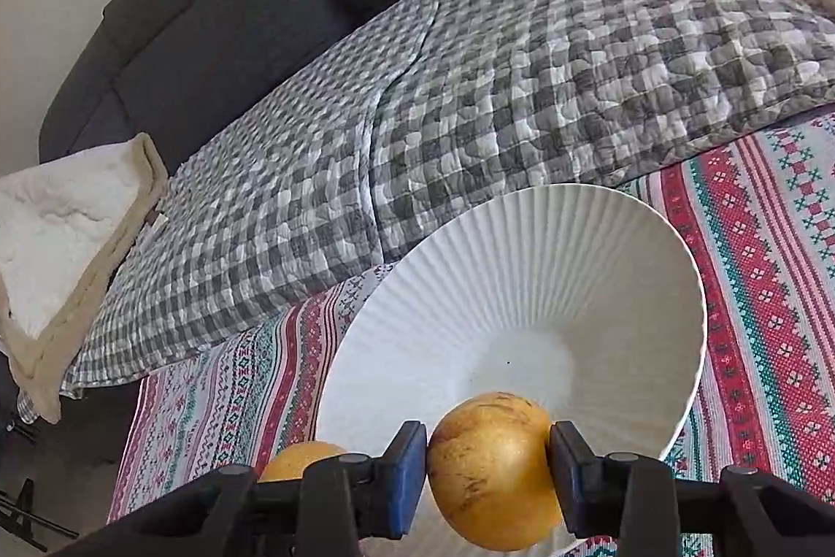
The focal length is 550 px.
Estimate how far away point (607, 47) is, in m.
0.319
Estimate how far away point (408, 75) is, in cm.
47.6
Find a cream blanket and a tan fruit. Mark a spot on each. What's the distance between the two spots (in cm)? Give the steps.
Cream blanket: at (31, 250), depth ≈ 93.0 cm
Tan fruit: at (489, 474), depth ≈ 12.1 cm
Gap in the image plane ≈ 107.8 cm
Depth gap = 93.0 − 12.1 = 80.9 cm
Straight-line distance = √(gap in the image plane² + depth gap²) = √(107.8² + 80.9²) = 134.8 cm
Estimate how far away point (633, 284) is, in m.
0.241
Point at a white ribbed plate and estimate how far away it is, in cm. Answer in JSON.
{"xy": [558, 296], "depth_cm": 28.1}
